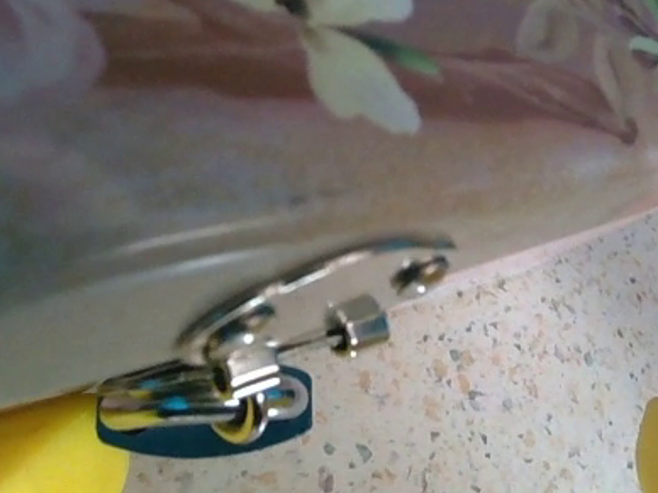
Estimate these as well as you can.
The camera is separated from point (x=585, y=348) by 17.4 cm.
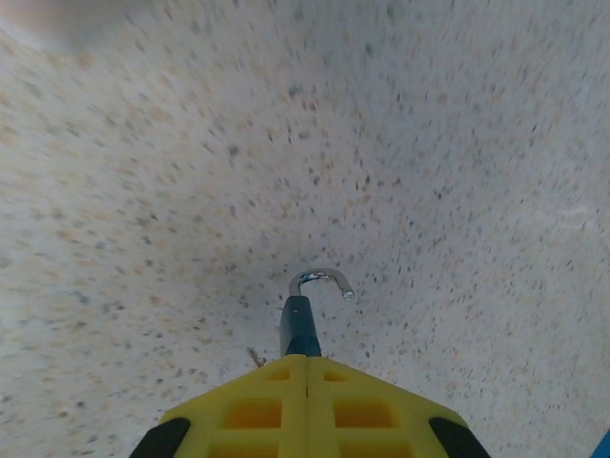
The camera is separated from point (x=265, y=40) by 13.2 cm.
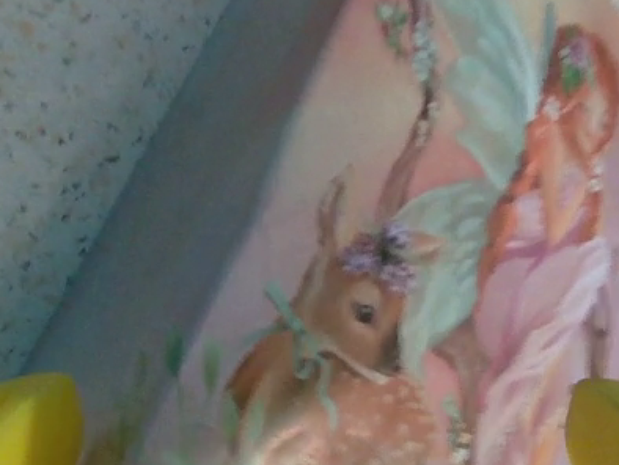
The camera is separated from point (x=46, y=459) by 8.6 cm.
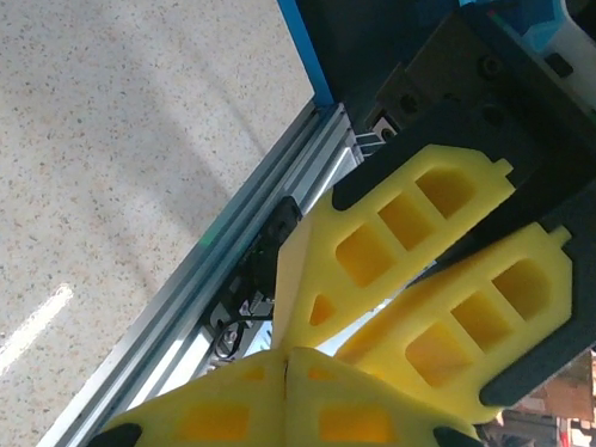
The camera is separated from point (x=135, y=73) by 39.2 cm.
